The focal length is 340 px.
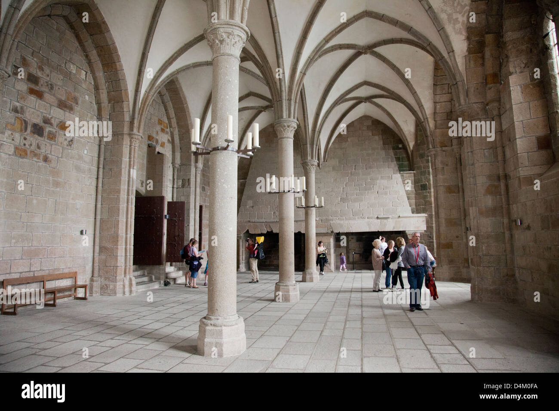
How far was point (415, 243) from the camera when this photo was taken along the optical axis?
577 cm

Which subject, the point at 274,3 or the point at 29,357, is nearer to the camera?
the point at 29,357

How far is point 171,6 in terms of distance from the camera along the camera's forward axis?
7.82 meters

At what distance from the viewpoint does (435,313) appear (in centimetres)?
566

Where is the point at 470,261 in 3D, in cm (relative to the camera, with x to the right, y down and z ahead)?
(416, 121, 740)

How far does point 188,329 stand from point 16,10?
18.6 feet

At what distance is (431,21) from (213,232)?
710 cm

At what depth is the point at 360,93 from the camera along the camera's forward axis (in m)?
13.0

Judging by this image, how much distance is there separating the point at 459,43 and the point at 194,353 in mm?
7932

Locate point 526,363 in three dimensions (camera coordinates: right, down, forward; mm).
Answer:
(2335, 1492, 3219)

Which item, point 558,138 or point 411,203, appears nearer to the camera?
point 558,138

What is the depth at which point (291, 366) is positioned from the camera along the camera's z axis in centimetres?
320

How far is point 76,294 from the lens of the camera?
24.4 ft

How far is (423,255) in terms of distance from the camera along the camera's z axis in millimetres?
5785

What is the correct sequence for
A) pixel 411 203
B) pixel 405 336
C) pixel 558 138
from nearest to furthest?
pixel 405 336, pixel 558 138, pixel 411 203

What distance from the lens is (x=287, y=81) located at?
7.76 m

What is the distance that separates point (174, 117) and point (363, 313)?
348 inches

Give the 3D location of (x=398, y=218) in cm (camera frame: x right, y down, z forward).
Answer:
(466, 50, 1334)

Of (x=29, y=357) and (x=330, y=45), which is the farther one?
(x=330, y=45)

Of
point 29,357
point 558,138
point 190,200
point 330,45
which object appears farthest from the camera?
point 190,200

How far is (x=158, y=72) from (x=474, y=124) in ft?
24.7

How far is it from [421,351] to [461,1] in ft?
23.2

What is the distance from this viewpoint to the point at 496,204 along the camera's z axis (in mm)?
6754
